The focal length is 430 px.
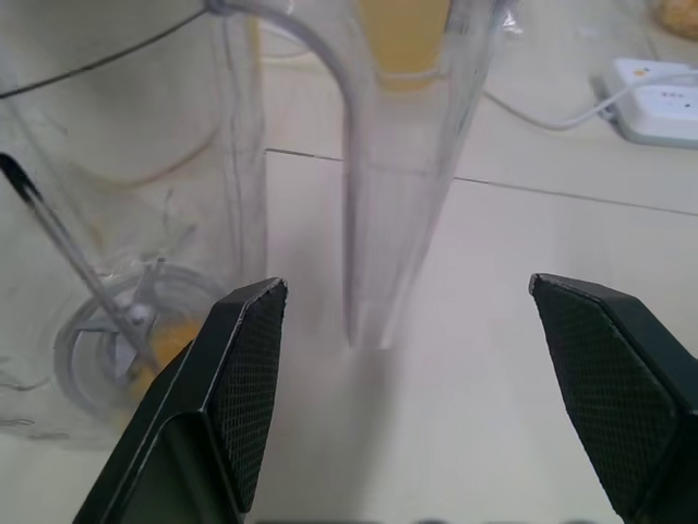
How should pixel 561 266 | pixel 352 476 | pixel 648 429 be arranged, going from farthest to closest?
pixel 561 266, pixel 352 476, pixel 648 429

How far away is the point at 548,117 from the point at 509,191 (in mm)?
109

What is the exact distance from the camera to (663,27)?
0.462m

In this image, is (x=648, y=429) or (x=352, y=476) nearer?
(x=648, y=429)

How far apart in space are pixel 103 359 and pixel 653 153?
0.396m

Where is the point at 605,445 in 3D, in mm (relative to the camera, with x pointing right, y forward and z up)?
(44, 72, -31)

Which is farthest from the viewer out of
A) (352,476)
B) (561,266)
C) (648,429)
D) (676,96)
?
(676,96)

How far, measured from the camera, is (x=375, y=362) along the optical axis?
0.656 feet

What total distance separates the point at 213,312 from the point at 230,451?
2.4cm

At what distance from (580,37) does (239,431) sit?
21.00 inches

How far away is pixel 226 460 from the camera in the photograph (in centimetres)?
6.2

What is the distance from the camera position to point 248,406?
70 millimetres

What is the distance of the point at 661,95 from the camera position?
1.109ft

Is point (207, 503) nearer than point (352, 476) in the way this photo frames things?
Yes

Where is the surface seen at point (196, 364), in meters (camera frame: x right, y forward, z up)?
(-0.022, 0.064, -0.016)

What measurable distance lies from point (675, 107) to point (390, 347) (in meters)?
0.309

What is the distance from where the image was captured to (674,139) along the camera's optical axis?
1.094ft

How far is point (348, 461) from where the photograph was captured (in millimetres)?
173

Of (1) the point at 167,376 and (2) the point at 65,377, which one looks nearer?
(1) the point at 167,376

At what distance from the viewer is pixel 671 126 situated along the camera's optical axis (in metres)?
0.327

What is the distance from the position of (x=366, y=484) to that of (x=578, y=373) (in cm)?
11.6

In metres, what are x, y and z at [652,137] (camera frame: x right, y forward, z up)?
(0.240, 0.332, 0.095)

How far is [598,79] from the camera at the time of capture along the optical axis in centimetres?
39.6
